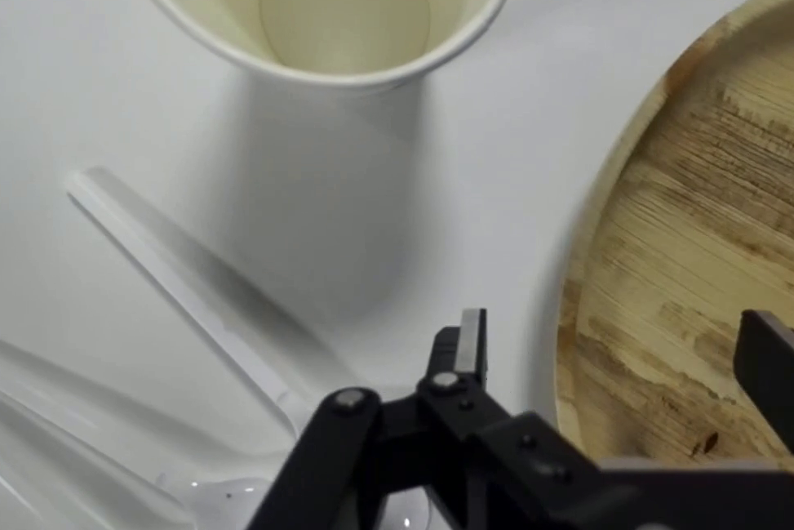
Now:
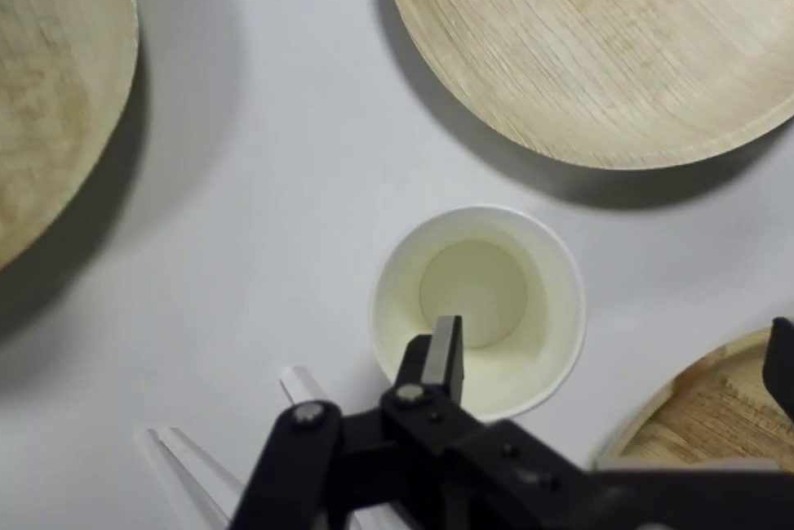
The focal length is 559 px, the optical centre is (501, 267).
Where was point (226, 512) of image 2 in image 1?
[40, 410]
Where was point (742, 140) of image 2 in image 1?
out of view
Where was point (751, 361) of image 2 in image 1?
[752, 58]
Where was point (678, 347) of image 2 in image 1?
[654, 59]
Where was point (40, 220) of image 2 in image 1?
out of view
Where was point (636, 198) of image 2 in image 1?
out of view
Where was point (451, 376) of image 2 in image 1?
on the gripper
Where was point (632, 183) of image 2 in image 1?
out of view
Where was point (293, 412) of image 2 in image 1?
on the gripper
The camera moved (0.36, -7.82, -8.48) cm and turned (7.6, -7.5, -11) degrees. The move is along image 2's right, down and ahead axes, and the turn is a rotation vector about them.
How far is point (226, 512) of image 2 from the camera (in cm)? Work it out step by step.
Same point in image 1: (40, 410)
Lens distortion: small
Corrected for the turn = (40, 410) rotated by (-7.6, 7.5, 11) degrees = (116, 394)
Parallax in y = 394 - 512 = -118 px
Pixels from centre = 394 - 267 = 127 px
Depth = (focal length × move down - pixels from centre × move ahead) / parallax = (559 × (-7.82) - 127 × (-8.48)) / (-118) = (-4371.38 - (-1076.96)) / (-118) = -3294.42 / (-118) = 27.9 cm
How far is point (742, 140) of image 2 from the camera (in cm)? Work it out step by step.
Same point in image 1: out of view, so can't triangulate
Depth by eye ≈ 26.6 cm
